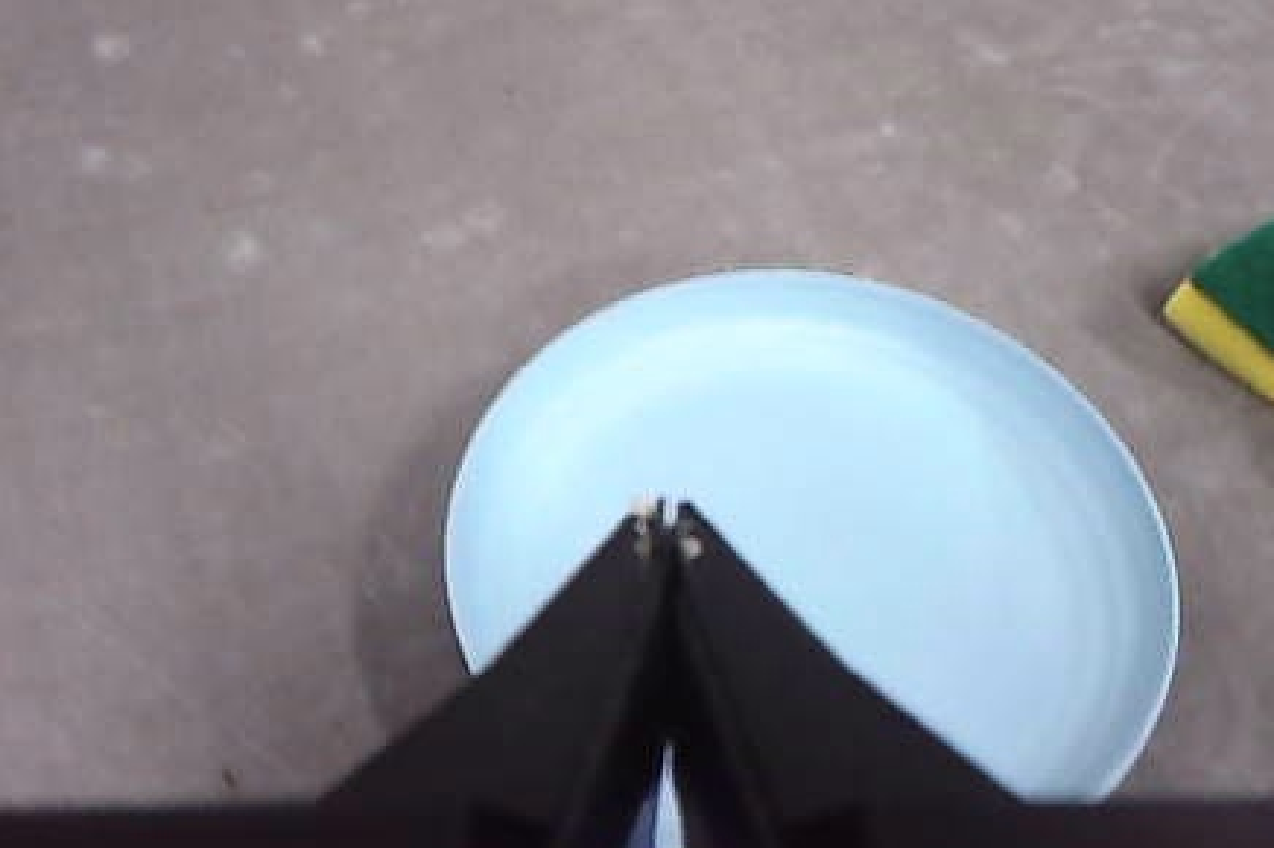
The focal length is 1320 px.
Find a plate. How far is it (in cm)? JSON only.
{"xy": [924, 489], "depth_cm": 40.5}
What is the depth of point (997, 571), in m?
0.384
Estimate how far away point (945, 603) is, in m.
0.377
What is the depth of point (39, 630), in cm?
36.6
